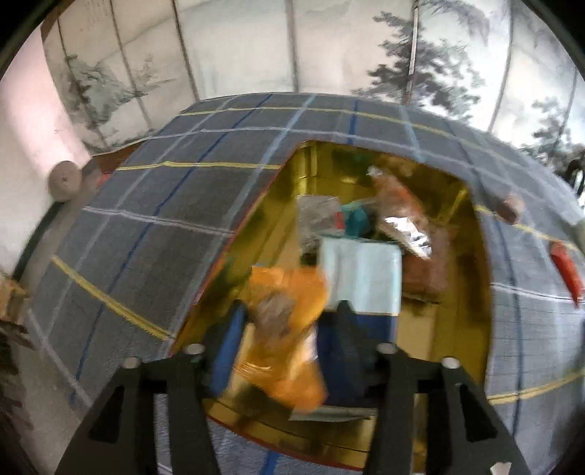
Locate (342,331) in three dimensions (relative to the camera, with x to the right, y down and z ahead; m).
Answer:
(0.021, 0.035, 0.089)

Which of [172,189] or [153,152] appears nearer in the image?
[172,189]

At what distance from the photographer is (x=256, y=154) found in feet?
0.946

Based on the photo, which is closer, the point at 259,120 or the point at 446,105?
the point at 259,120

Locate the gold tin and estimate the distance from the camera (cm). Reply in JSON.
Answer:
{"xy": [461, 329], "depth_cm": 12.9}

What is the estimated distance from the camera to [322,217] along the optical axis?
0.173 metres

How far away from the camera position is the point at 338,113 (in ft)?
1.198

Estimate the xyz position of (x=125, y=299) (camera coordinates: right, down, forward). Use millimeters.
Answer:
(-163, 50, 174)

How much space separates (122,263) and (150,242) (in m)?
0.043

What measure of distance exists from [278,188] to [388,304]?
0.416ft

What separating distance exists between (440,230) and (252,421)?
0.694 ft

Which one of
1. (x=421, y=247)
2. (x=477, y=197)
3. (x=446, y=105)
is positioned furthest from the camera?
(x=446, y=105)

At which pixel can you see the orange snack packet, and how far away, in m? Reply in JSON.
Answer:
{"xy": [289, 347], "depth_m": 0.102}

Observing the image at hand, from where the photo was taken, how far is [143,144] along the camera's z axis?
1.251ft

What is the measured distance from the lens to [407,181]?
19.9 cm

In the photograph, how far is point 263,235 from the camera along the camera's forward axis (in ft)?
0.614

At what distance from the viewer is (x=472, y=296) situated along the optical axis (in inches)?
4.97

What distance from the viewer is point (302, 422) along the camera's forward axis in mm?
113

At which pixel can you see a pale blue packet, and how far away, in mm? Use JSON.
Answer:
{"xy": [362, 278], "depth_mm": 133}

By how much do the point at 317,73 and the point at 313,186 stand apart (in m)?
0.863
